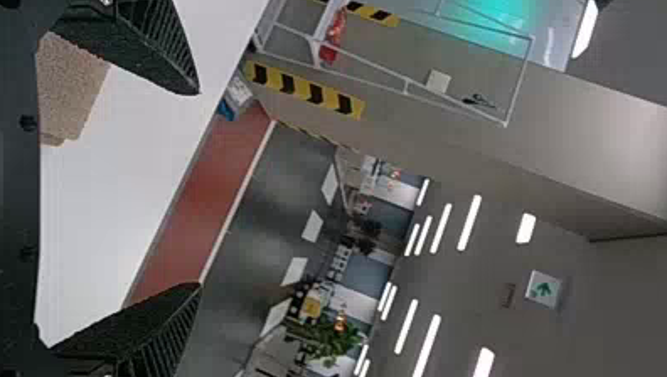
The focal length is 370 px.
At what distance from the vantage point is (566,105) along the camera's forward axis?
215.7 cm

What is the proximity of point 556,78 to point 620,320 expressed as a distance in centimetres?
155.9

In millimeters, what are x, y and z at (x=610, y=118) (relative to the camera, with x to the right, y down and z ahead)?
(1663, -420, 2117)

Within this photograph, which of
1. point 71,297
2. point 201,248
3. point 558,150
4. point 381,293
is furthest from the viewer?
point 381,293

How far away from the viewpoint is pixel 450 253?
7299 mm

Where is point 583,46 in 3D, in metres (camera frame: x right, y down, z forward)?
(2.447, -1.393, 3.455)

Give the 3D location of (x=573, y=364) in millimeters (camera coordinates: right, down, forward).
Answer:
(1685, 1236, 2491)

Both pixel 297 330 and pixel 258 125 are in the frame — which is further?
pixel 297 330

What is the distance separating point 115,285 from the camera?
51.4 centimetres

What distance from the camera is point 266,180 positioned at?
3762mm

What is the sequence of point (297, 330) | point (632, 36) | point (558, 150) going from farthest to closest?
point (297, 330), point (632, 36), point (558, 150)

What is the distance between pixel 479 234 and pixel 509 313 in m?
2.278

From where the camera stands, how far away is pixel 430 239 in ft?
32.107

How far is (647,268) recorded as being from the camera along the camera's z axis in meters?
2.122

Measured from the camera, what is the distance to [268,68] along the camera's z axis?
2.322 metres

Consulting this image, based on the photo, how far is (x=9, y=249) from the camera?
10.0 centimetres

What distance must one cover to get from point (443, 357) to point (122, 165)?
578.5cm

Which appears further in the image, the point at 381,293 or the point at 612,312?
the point at 381,293

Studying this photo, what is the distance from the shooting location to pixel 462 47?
228.2 centimetres

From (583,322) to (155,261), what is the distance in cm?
294.2

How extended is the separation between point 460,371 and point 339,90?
3.929 m

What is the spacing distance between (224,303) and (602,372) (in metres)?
3.267

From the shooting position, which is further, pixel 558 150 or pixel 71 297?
pixel 558 150
